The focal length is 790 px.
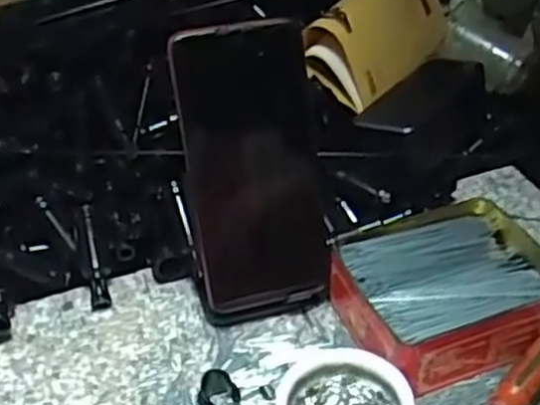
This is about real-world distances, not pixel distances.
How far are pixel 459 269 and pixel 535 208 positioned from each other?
0.138 meters

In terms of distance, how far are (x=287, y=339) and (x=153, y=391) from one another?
0.288ft

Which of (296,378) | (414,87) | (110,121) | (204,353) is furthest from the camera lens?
(414,87)

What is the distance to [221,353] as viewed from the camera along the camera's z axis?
48.2cm

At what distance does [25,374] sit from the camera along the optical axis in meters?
0.472

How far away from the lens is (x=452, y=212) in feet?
1.754

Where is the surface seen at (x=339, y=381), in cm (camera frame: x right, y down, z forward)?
(4.0, 10.4, 45.2)

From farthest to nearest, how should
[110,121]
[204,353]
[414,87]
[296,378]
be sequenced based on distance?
[414,87] > [110,121] > [204,353] > [296,378]

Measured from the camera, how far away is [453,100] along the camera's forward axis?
24.65 inches

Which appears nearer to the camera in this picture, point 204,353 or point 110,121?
point 204,353

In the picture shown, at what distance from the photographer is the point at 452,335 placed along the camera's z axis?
44.0 cm

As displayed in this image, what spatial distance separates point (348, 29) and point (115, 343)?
11.39 inches

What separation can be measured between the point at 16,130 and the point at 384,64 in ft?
0.933

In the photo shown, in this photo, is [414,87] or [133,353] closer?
[133,353]

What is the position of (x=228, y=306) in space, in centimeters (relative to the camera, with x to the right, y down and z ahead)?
(-2.6, 6.5, 48.8)

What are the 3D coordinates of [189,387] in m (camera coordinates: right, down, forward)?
(-0.047, 0.109, 0.462)

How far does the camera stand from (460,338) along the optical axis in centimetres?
44.2

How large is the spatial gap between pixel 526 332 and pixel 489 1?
374 mm

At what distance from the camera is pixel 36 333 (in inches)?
19.64

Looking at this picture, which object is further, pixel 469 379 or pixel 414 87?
pixel 414 87

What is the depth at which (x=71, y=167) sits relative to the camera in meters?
0.556

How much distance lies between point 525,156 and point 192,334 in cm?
30.8

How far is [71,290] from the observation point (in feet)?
1.742
